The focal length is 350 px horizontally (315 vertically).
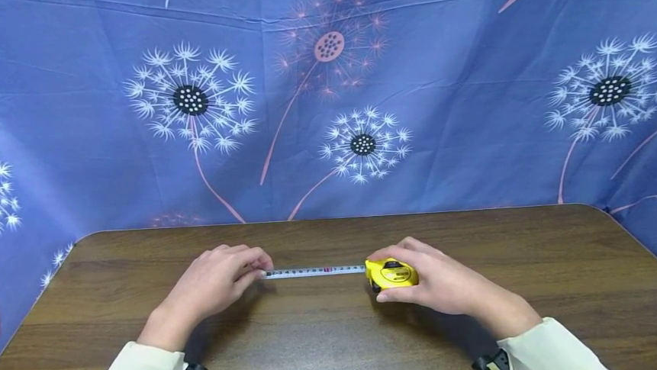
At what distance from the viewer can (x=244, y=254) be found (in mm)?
459

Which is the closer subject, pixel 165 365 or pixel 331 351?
pixel 165 365

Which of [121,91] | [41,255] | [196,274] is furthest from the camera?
[41,255]

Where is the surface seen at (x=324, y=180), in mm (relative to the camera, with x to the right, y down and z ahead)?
(-8, -9, 636)

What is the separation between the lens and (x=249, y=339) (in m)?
0.48

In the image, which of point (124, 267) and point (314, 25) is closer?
point (314, 25)

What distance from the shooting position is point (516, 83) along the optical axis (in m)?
0.56

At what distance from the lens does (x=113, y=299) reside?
0.53m

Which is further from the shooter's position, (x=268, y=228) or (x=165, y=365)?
(x=268, y=228)

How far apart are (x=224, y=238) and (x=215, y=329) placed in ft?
0.68

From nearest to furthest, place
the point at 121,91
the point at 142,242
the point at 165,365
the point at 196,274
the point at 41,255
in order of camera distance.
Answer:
the point at 165,365
the point at 196,274
the point at 121,91
the point at 41,255
the point at 142,242

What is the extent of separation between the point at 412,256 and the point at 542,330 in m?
0.15

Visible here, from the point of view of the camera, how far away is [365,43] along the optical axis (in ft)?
1.59

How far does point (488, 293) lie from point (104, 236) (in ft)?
2.20

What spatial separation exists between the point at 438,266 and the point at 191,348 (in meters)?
0.36

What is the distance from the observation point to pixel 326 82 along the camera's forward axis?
0.51 metres

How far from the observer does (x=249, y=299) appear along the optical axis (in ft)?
1.75

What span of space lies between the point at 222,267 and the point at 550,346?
36.1 cm

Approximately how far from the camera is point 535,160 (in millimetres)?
670

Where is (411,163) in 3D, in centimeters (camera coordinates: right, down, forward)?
(14.0, -4.0, 62.3)

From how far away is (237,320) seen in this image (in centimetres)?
50.8

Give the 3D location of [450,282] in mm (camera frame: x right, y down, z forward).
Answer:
(141, 126, 417)

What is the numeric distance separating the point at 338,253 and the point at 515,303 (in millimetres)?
292
